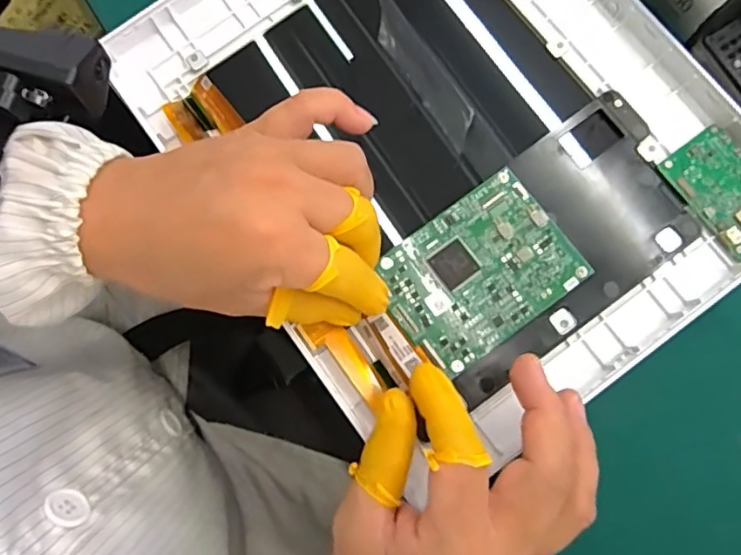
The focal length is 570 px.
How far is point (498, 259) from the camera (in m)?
0.28
